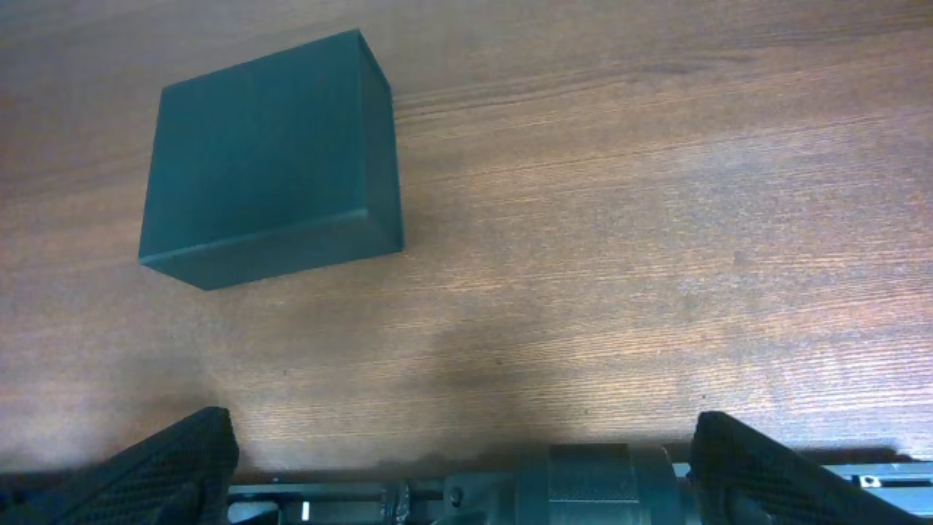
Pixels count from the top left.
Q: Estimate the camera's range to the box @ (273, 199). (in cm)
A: 37.3 centimetres.
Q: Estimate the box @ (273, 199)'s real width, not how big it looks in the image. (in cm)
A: 21.9 centimetres.
